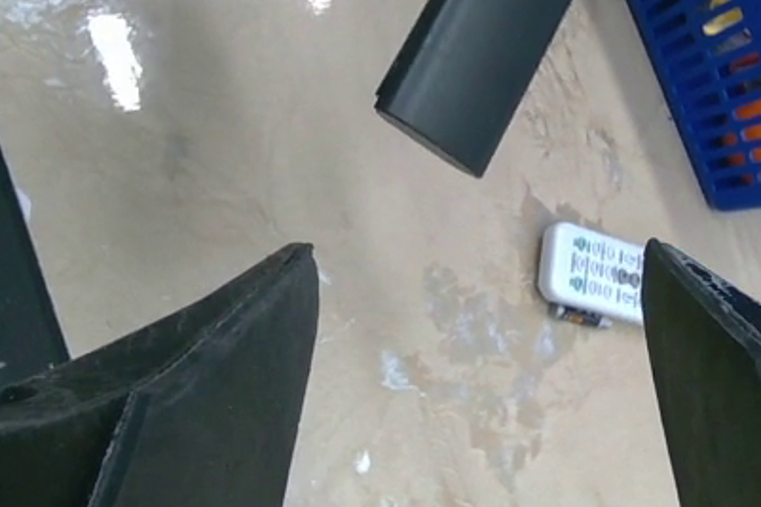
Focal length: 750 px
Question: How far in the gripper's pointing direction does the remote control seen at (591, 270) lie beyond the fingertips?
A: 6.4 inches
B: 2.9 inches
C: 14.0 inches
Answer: A

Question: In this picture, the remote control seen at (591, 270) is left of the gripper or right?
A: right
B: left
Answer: A

